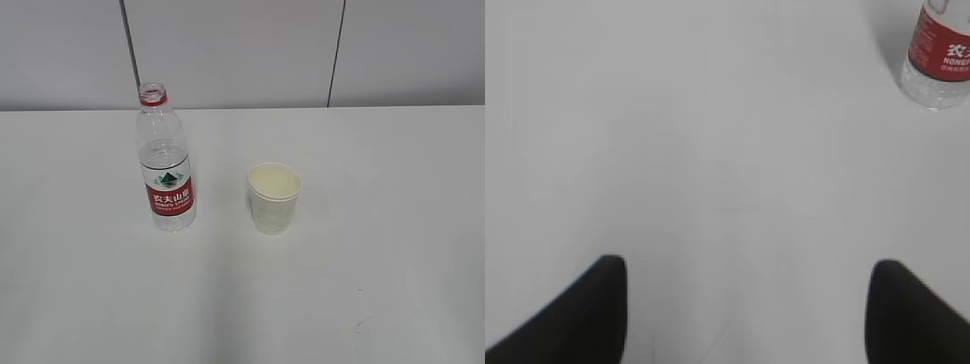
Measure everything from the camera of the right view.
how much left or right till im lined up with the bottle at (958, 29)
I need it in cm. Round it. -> right by 16
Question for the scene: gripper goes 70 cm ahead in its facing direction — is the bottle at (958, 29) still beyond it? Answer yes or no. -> No.
